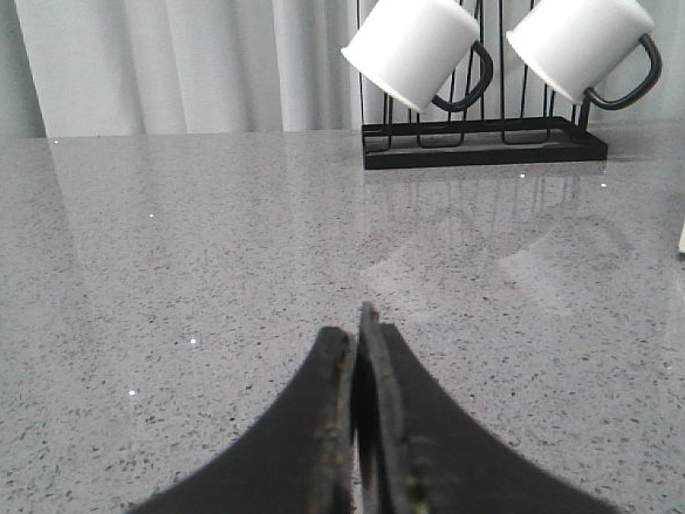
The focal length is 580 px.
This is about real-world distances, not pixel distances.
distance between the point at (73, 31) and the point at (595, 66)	554 millimetres
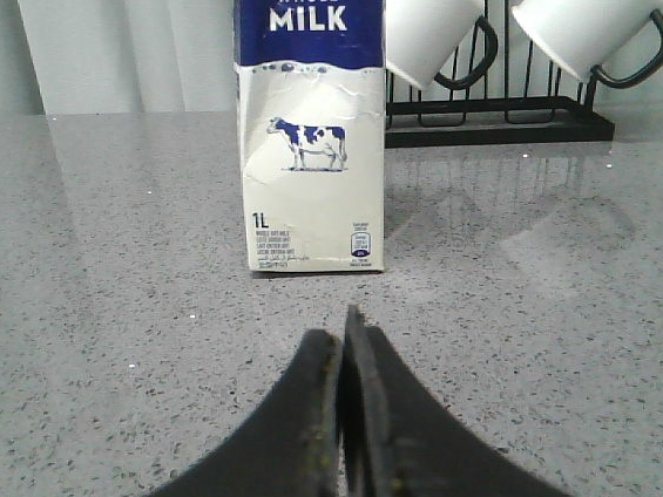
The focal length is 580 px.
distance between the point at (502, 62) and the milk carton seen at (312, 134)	434 millimetres
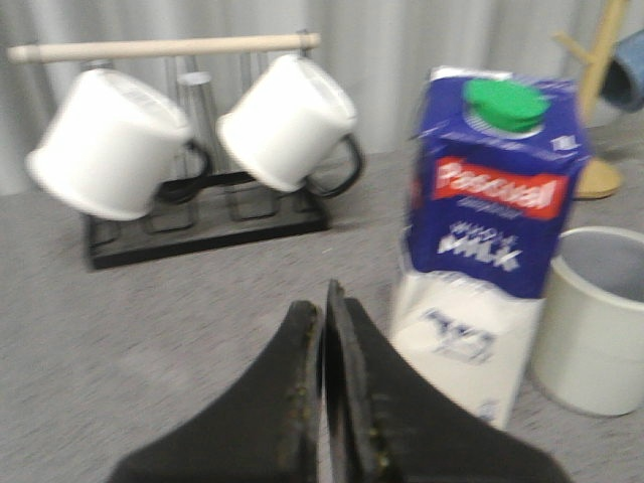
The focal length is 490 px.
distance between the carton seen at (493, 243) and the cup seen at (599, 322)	94 millimetres
